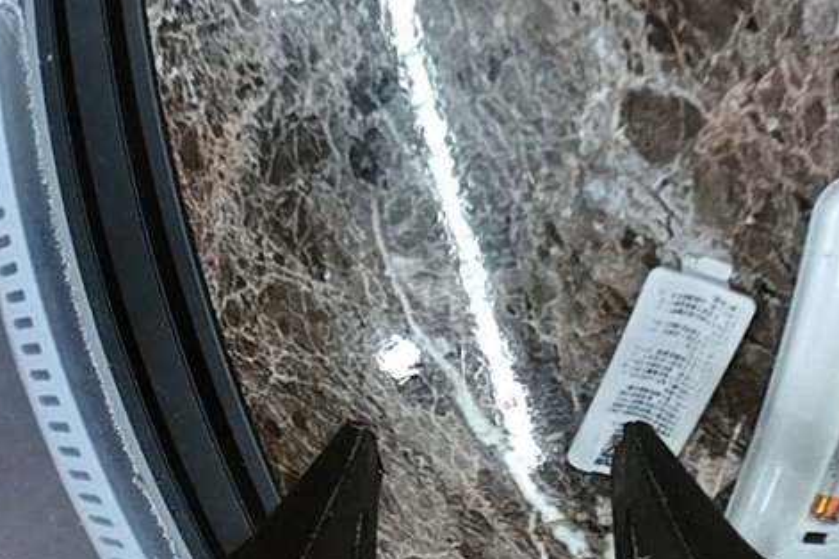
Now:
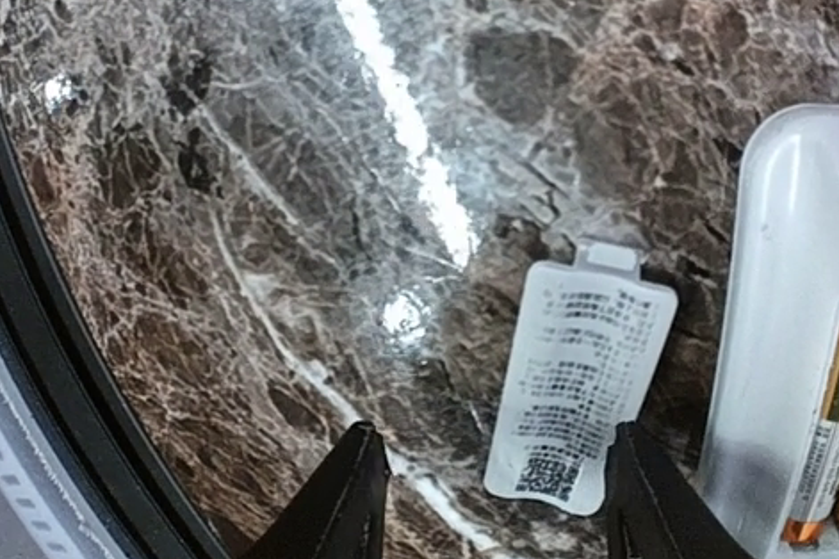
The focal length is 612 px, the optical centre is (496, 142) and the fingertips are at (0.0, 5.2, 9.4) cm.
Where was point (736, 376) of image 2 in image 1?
[794, 364]
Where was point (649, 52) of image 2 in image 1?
[756, 123]
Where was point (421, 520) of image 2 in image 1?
[499, 490]
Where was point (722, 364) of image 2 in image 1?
[783, 356]
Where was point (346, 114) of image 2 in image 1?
[516, 137]
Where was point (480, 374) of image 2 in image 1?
[585, 359]
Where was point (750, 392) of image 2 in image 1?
[803, 378]
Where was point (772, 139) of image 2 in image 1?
out of view
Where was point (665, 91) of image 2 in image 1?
[763, 153]
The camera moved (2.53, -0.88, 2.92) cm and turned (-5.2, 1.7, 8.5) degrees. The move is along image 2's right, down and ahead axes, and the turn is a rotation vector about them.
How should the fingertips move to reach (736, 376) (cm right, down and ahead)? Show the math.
Match in image 1: (794, 364)
Lens distortion: significant, but it mostly cancels in the depth
With the camera's turn undone = (794, 364) rotated by (5.2, -1.7, -8.5) degrees = (789, 258)
Shift in y = 258 - 376 = -118 px
Pixels from centre = 258 - 142 = 116 px
Depth = (focal length * move down - pixels from centre * move ahead) / shift = (612 * (-0.88) - 116 * 2.92) / (-118) = (-538.56 - 338.72) / (-118) = -877.28 / (-118) = 7.4 cm
Right of the camera ≈ 3.3 cm
Down from the camera ≈ 3.2 cm
Offset = (right, down, depth) - fingertips = (3.3, 3.2, 7.4) - (0.0, 5.2, 9.4) = (3.3, -2.0, -2.0) cm
Would the fingertips close on that exact spot? no
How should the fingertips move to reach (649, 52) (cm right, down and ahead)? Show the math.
Match in image 1: (756, 123)
Lens distortion: too large to triangulate
Estimated depth ≈ 9.1 cm
Right of the camera = (x - centre x) * depth / focal length = (649 - 496) * 9.1 / 612 = 2.3 cm
Down from the camera = (y - centre y) * depth / focal length = (52 - 142) * 9.1 / 612 = -1.3 cm
Offset = (right, down, depth) - fingertips = (2.3, -1.3, 9.1) - (0.0, 5.2, 9.4) = (2.3, -6.5, -0.3) cm
Would the fingertips close on that exact spot? no
